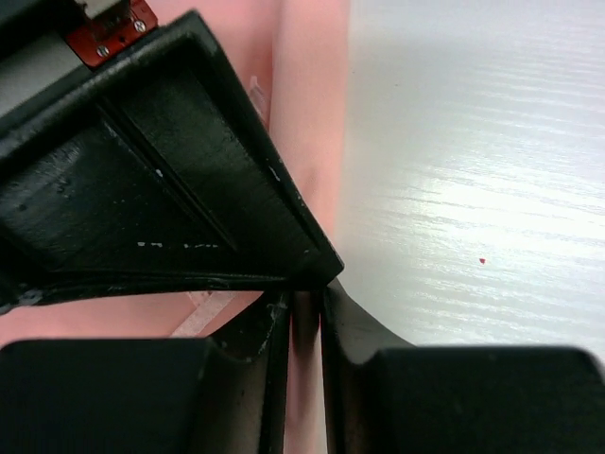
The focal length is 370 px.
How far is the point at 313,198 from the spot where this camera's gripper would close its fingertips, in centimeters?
3.2

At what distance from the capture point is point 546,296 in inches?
5.50

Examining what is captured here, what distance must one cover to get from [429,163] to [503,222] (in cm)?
3.7

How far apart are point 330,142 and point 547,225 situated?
9.1cm

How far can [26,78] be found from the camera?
0.222 ft

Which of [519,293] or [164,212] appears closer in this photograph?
[164,212]

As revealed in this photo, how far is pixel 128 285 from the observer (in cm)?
8.1

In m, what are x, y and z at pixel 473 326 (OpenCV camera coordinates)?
(0.064, 0.038, 0.143)

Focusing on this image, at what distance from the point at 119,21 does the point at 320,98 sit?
0.096m

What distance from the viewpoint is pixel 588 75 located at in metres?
0.142

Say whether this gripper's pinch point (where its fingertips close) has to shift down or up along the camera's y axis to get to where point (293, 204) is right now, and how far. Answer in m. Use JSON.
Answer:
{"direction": "up", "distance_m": 0.025}

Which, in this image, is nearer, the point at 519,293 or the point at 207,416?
the point at 207,416

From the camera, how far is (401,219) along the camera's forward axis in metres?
0.150

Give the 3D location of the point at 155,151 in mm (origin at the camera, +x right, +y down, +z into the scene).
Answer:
(-33, -17, 79)

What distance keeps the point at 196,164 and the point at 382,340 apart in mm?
56

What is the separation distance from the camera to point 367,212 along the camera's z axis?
0.153 m

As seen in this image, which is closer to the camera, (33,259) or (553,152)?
(33,259)

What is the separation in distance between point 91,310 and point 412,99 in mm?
170

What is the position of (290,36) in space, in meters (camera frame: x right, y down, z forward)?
(-0.007, -0.080, 0.154)

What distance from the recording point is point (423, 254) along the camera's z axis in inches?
5.83

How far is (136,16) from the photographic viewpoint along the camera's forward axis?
0.073 m

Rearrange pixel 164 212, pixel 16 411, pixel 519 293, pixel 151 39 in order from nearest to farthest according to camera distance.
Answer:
pixel 16 411
pixel 151 39
pixel 164 212
pixel 519 293

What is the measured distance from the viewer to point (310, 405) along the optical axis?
0.144 metres

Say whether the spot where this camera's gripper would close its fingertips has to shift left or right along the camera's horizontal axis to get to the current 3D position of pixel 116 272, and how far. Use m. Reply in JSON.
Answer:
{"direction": "left", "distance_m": 0.041}

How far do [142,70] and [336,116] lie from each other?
100 millimetres

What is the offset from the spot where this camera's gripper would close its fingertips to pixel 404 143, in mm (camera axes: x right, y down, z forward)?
(41, -54, 3)

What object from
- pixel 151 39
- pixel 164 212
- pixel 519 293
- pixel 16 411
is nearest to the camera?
pixel 16 411
